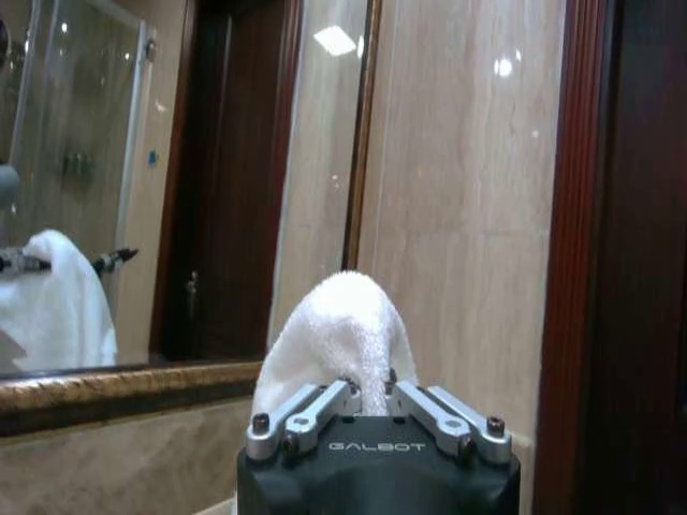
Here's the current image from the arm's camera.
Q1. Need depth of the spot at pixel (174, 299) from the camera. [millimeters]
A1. 1506 mm.

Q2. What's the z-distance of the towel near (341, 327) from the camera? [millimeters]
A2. 173 mm or so.

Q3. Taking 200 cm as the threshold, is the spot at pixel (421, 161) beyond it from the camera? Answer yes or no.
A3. no

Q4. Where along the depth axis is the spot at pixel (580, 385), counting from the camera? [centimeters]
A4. Roughly 56.5 cm from the viewpoint.

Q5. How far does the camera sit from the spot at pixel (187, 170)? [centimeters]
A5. I'd say 154.3 cm.

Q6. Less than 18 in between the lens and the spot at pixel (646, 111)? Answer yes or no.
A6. no

